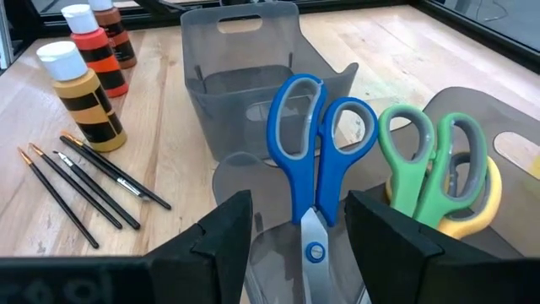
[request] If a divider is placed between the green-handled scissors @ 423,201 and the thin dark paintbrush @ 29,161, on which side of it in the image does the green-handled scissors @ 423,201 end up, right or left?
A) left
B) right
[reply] B)
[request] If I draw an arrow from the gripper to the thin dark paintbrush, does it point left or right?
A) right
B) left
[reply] B)
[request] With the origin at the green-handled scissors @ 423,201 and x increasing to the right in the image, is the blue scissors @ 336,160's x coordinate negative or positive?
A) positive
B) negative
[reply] B)
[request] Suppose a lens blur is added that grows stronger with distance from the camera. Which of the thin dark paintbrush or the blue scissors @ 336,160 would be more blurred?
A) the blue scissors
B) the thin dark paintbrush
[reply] B)
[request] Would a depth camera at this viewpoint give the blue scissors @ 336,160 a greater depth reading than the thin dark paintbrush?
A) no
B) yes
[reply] A)
